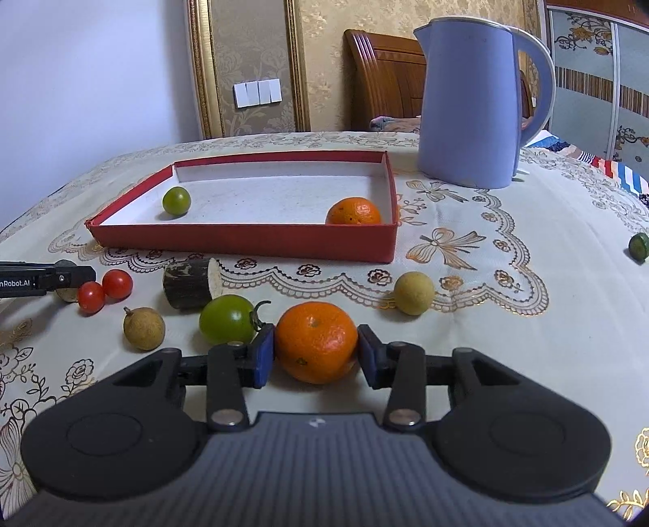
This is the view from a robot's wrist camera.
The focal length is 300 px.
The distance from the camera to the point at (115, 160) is 74.4 cm.
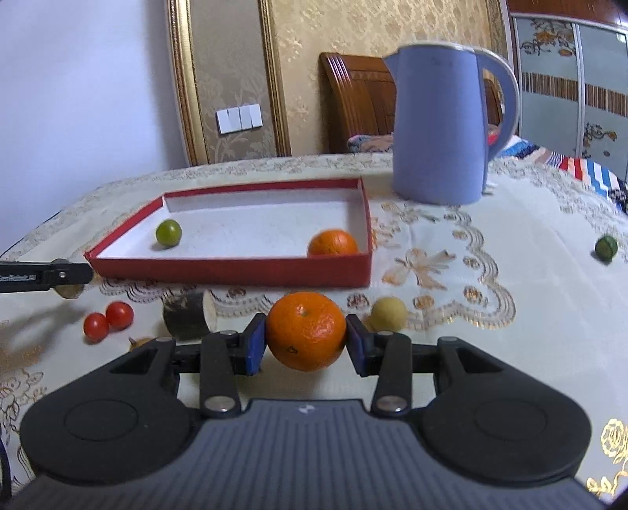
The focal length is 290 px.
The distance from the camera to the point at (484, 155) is 36.1 cm.
